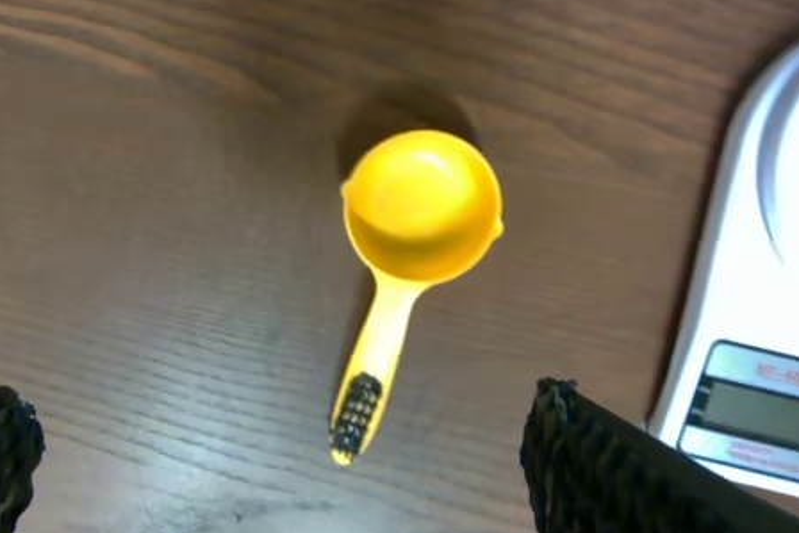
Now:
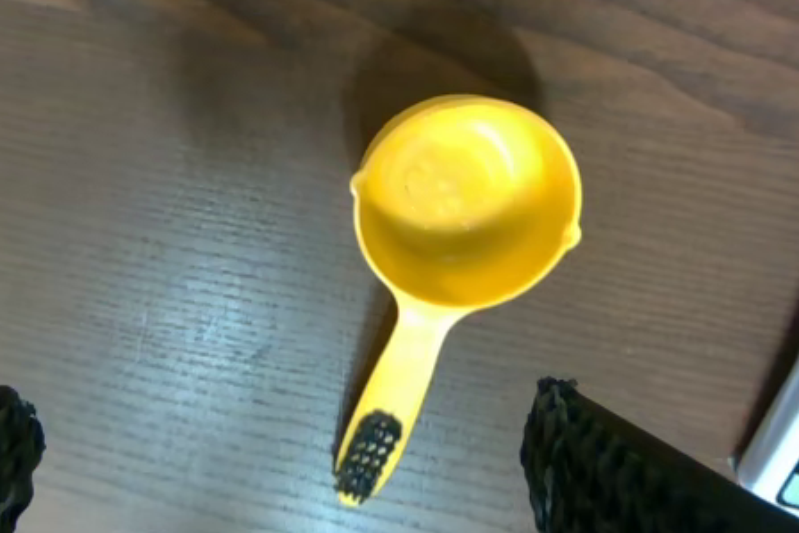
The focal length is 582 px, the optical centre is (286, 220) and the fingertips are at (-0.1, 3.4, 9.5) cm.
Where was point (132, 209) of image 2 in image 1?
[180, 219]
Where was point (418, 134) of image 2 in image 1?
[388, 159]
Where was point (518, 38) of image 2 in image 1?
[457, 101]
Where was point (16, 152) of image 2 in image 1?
[97, 176]
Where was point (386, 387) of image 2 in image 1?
[368, 353]
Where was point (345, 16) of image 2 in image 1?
[336, 85]
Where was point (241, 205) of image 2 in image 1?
[261, 217]
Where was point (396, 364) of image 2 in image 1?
[376, 331]
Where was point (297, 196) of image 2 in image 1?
[301, 210]
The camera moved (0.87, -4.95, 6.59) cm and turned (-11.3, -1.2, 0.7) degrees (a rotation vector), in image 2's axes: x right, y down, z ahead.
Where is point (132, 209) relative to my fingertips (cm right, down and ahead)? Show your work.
Match in image 1: (180, 219)
Lens distortion: small
Without the rotation = (180, 219) rotated by (11.3, 1.2, -0.7) degrees = (190, 104)
Disparity in y = 104 − 209 = -105 px
Pixels from centre = 104 − 220 = -116 px
Depth = (focal length × move down − pixels from centre × move ahead) / disparity = (582 × (-4.95) − (-116) × 6.59) / (-105) = (-2880.9 − (-764.44)) / (-105) = -2116.46 / (-105) = 20.2 cm
Right of the camera = (x − centre x) × depth / focal length = (132 − 286) × 20.2 / 582 = -5.3 cm
Down from the camera = (y − centre y) × depth / focal length = (209 − 220) × 20.2 / 582 = -0.4 cm
Offset = (right, down, depth) − fingertips = (-5.3, -0.4, 20.2) − (-0.1, 3.4, 9.5) = (-5.2, -3.8, 10.7) cm
Between the fingers? no
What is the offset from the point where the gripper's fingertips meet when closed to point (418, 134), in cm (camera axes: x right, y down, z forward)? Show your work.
Match in image 1: (388, 159)
Lens distortion: small
Without the rotation = (388, 159) rotated by (11.3, 1.2, -0.7) degrees = (404, 37)
Disparity in y = 37 − 134 = -97 px
Pixels from centre = 37 − 220 = -183 px
Depth = (focal length × move down − pixels from centre × move ahead) / disparity = (582 × (-4.95) − (-183) × 6.59) / (-97) = (-2880.9 − (-1205.97)) / (-97) = -1674.93 / (-97) = 17.3 cm
Right of the camera = (x − centre x) × depth / focal length = (418 − 286) × 17.3 / 582 = 3.9 cm
Down from the camera = (y − centre y) × depth / focal length = (134 − 220) × 17.3 / 582 = -2.6 cm
Offset = (right, down, depth) − fingertips = (3.9, -2.6, 17.3) − (-0.1, 3.4, 9.5) = (4.0, -6.0, 7.8) cm
Between the fingers? no
